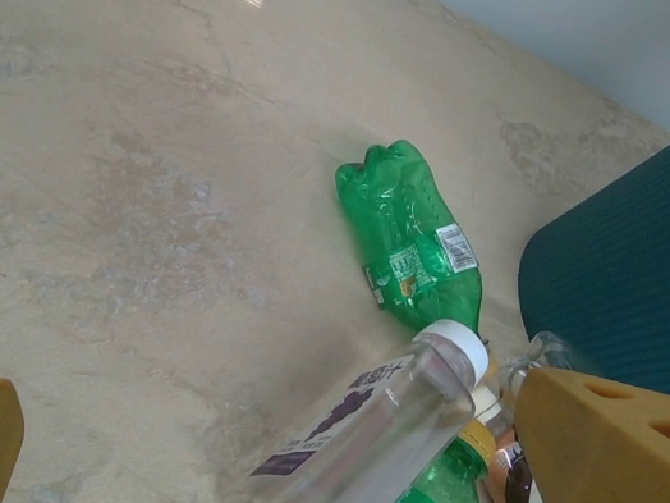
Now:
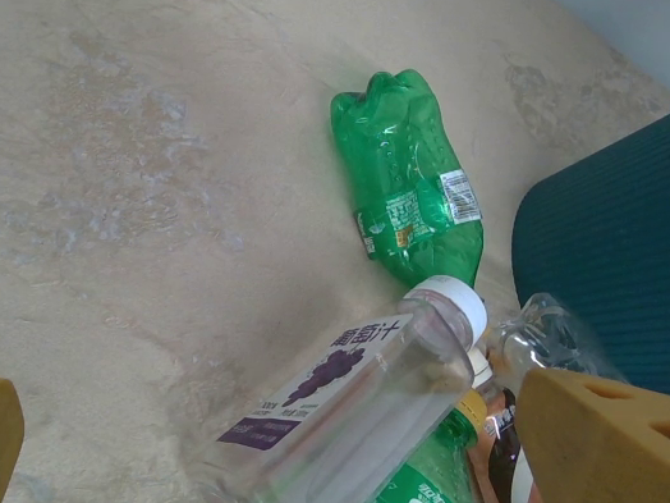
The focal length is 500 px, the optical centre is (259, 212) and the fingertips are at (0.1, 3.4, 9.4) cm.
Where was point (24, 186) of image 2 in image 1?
[80, 262]
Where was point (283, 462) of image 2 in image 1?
[301, 485]
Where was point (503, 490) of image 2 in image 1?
out of view
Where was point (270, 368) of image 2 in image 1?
[295, 411]
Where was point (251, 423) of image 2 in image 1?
[278, 458]
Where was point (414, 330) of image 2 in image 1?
[418, 367]
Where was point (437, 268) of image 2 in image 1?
[441, 313]
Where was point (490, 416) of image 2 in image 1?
[501, 449]
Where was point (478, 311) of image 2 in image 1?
[478, 350]
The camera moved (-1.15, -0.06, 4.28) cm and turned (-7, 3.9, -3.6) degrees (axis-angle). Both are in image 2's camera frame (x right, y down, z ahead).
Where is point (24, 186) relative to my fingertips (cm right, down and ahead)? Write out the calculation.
In image 1: (80, 262)
Lens distortion: small
Corrected for the turn = (80, 262) rotated by (7, -3.9, 3.6) degrees = (40, 189)
Shift in x = 40 - 24 = 16 px
Pixels from centre = 40 - 259 = -219 px
Depth = (focal length * move right - pixels from centre * move ahead) / shift = (500 * (-1.15) - (-219) * 4.28) / 16 = (-575 - (-937.32)) / 16 = 362.32 / 16 = 22.6 cm
Right of the camera = (x - centre x) * depth / focal length = (24 - 259) * 22.6 / 500 = -10.6 cm
Down from the camera = (y - centre y) * depth / focal length = (186 - 212) * 22.6 / 500 = -1.2 cm
Offset = (right, down, depth) - fingertips = (-10.6, -1.2, 22.6) - (0.1, 3.4, 9.4) = (-10.7, -4.6, 13.2) cm
Between the fingers? no
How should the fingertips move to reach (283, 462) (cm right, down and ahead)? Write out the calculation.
In image 1: (301, 485)
Lens distortion: small
Corrected for the turn = (301, 485) rotated by (7, -3.9, 3.6) degrees = (251, 411)
Shift in y = 411 - 462 = -51 px
Pixels from centre = 411 - 212 = 199 px
Depth = (focal length * move down - pixels from centre * move ahead) / shift = (500 * (-0.06) - 199 * 4.28) / (-51) = (-30 - 851.72) / (-51) = -881.72 / (-51) = 17.3 cm
Right of the camera = (x - centre x) * depth / focal length = (283 - 259) * 17.3 / 500 = 0.8 cm
Down from the camera = (y - centre y) * depth / focal length = (462 - 212) * 17.3 / 500 = 8.7 cm
Offset = (right, down, depth) - fingertips = (0.8, 8.7, 17.3) - (0.1, 3.4, 9.4) = (0.7, 5.3, 7.9) cm
Between the fingers? no
